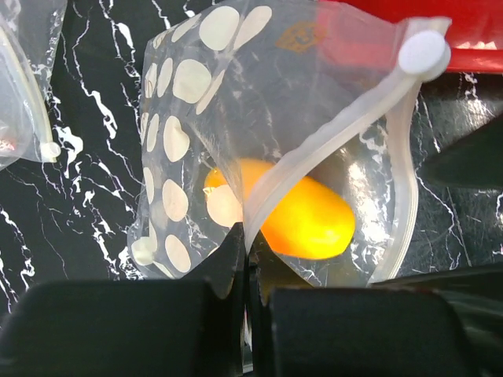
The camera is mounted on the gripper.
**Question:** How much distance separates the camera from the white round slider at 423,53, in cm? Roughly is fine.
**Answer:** 11 centimetres

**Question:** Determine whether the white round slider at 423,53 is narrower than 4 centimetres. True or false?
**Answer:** true

